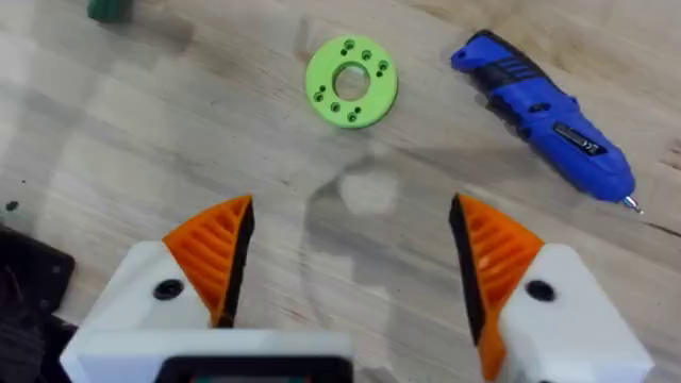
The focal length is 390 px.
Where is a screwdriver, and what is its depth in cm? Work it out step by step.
Pixel: (548, 114)
Edges: (468, 41), (632, 197)
Size in the image = sqrt((632 - 468)**2 + (197 - 41)**2) = 226 px
True size ~ 20.4 cm
Distance = focal length * true size / size in the image = 390 * 20.4 / 226 = 35.2 cm
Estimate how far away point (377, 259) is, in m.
0.41
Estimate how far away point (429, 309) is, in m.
0.41
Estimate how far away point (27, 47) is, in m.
0.41
